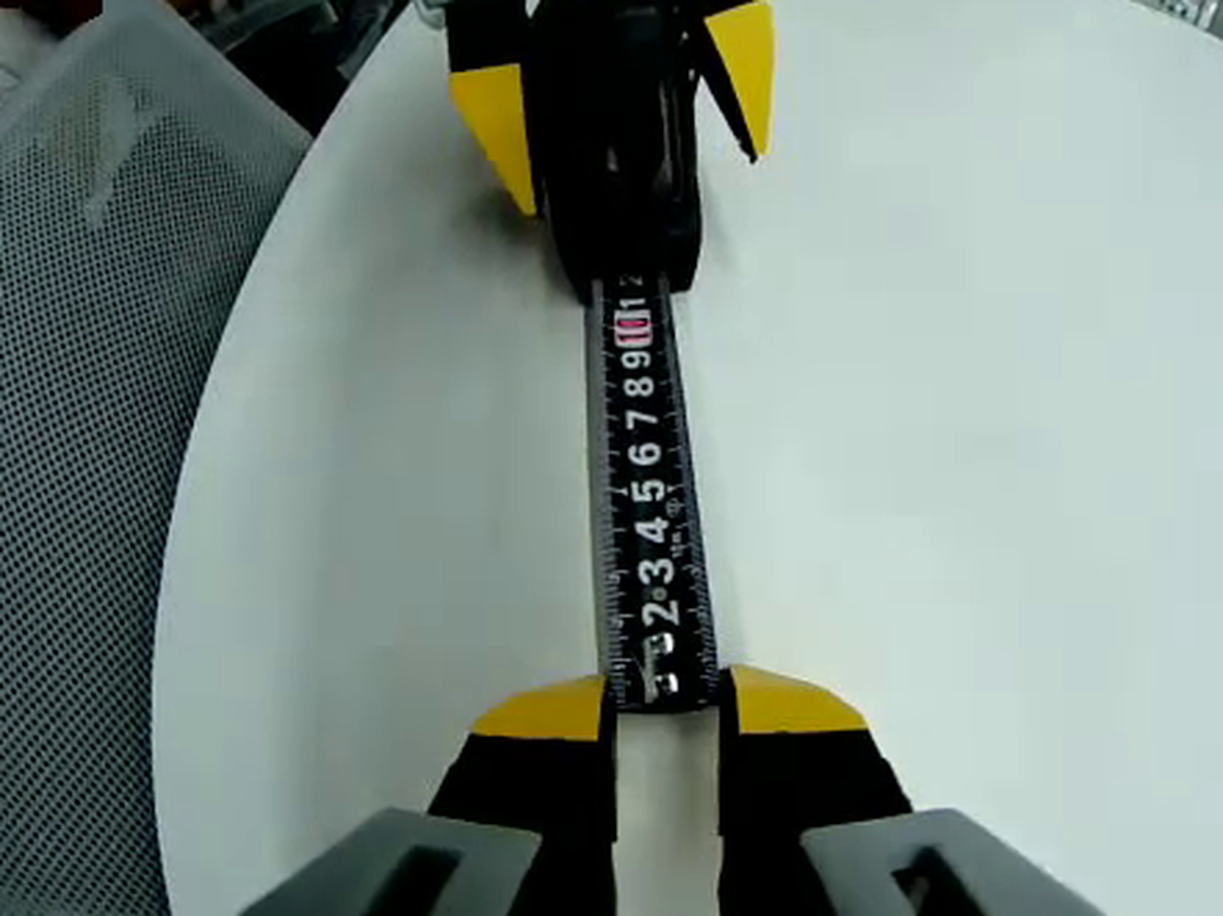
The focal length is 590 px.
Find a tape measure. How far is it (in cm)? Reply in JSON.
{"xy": [659, 657], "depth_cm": 11.8}
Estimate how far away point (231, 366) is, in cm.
18.1
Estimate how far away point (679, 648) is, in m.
0.119
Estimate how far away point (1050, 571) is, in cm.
12.9
